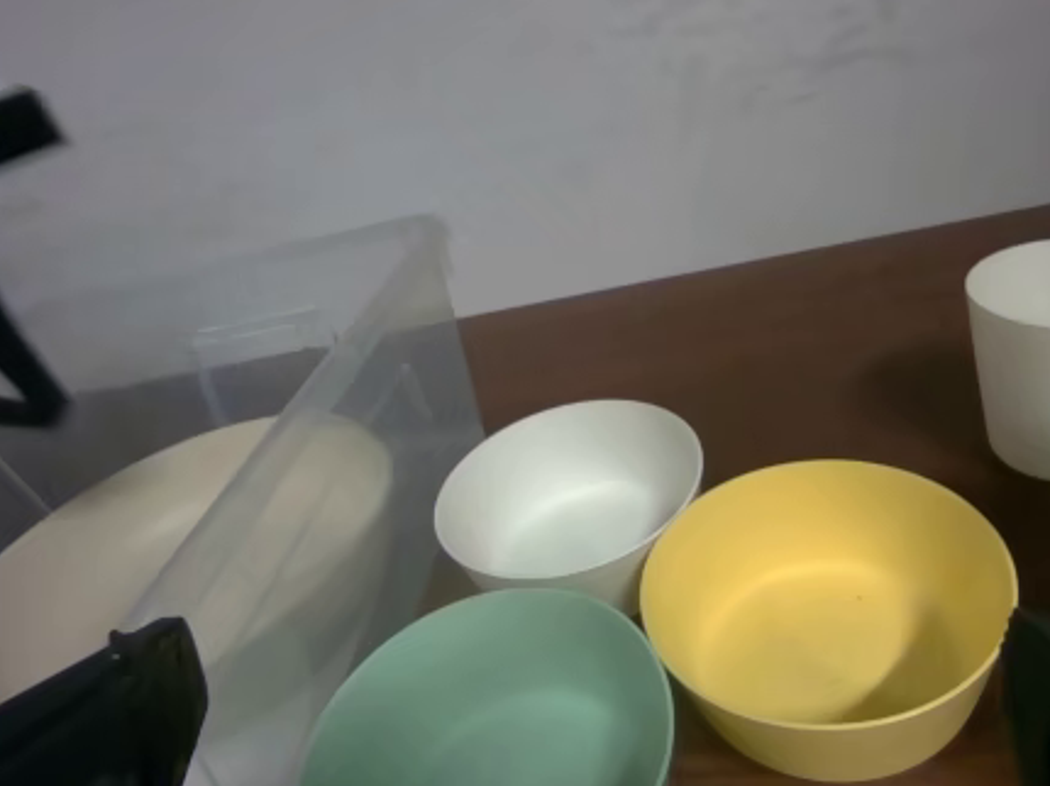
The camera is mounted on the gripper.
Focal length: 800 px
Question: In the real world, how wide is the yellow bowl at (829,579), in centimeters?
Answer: 11.7 centimeters

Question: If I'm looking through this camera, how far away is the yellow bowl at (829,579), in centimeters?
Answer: 31.6 centimeters

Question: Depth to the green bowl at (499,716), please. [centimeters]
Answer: 29.6 centimeters

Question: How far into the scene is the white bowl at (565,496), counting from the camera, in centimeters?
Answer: 40.2 centimeters

